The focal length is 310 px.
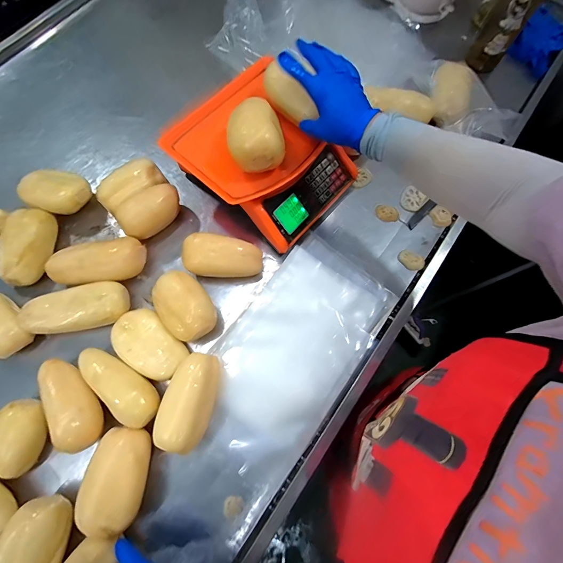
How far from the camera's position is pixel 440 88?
2.083 feet

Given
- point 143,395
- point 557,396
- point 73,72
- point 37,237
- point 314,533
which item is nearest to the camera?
point 557,396

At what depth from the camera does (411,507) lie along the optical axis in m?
0.23

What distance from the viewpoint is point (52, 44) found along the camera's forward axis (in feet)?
2.49

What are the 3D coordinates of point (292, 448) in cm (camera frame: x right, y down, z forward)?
(1.8, 27.5, 51.3)

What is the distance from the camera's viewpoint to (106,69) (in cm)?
74.4

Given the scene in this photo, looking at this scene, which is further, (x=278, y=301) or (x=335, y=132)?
(x=278, y=301)

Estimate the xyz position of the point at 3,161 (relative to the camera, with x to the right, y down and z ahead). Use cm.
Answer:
(-58.4, -25.2, 65.5)

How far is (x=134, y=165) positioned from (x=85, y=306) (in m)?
0.28

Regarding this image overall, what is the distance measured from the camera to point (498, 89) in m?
0.80

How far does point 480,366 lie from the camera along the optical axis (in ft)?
0.85

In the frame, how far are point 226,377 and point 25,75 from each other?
848 mm

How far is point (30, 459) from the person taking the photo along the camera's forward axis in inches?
19.07

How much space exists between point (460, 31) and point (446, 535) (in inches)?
40.78

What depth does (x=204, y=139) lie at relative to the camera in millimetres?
543

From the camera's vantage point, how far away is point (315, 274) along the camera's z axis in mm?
591

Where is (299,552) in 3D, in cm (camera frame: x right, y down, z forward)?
(6.4, 97.4, 111.9)

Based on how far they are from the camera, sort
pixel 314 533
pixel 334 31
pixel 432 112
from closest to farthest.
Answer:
pixel 432 112 → pixel 334 31 → pixel 314 533

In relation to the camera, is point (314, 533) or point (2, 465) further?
point (314, 533)

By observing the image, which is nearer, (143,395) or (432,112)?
(143,395)

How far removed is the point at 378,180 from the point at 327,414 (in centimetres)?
47.2

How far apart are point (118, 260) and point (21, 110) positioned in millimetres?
489

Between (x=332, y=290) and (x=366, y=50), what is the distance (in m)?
0.67
